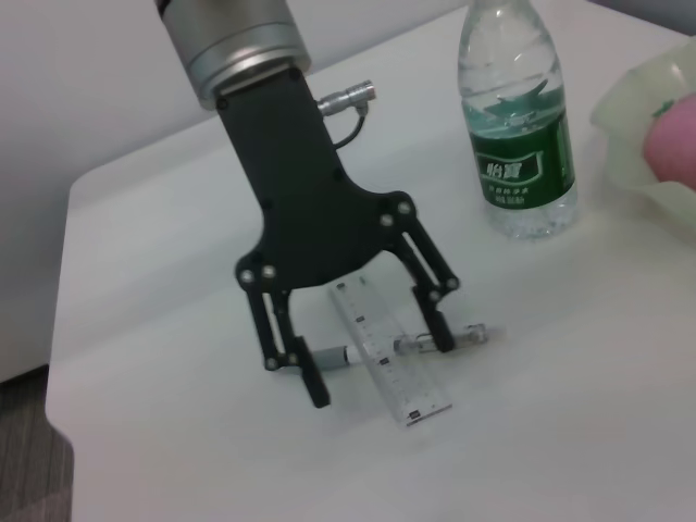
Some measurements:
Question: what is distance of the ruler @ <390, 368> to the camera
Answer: It's roughly 387 millimeters from the lens.

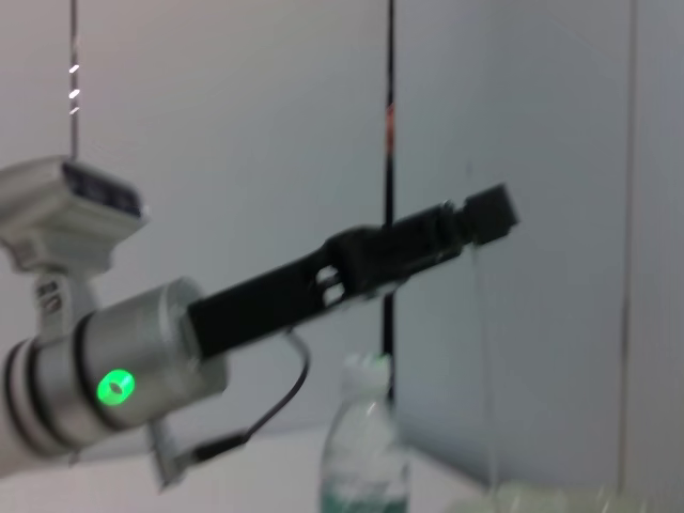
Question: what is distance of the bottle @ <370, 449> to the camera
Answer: It's roughly 406 millimeters from the lens.

